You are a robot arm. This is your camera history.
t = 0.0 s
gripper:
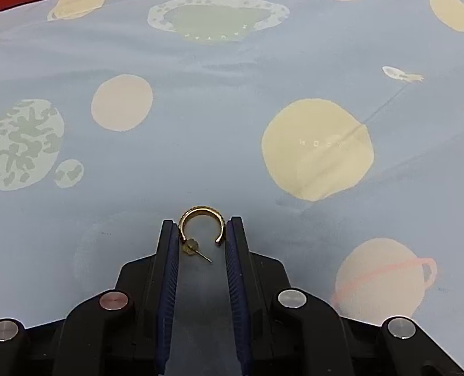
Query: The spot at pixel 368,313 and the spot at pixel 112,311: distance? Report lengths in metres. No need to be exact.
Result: 0.09 meters
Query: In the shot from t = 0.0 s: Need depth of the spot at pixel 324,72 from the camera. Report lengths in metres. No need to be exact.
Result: 0.16 meters
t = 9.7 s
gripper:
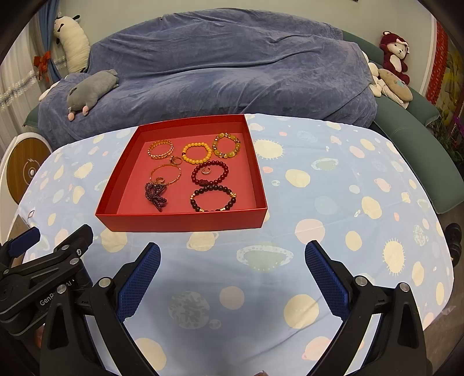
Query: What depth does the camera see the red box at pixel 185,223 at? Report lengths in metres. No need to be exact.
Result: 0.22 meters
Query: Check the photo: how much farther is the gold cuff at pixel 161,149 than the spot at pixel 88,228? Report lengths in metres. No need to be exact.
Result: 0.24 meters
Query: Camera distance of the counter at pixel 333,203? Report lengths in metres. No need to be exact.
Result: 0.27 meters
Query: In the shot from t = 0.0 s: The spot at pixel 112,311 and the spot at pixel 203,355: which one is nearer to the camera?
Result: the spot at pixel 112,311
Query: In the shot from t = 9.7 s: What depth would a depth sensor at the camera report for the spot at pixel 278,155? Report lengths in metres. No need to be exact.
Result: 0.35 meters
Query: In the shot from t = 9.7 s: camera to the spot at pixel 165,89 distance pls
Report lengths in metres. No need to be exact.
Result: 0.75 meters
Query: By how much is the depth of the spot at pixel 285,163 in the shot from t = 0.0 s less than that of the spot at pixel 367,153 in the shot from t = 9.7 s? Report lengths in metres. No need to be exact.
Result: 0.22 meters
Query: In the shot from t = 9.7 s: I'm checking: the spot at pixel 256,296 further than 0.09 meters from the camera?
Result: yes
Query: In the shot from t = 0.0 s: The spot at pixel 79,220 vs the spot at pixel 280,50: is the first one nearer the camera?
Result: yes
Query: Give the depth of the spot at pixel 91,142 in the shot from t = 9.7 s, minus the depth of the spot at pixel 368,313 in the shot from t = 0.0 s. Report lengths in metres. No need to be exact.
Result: 0.30 meters
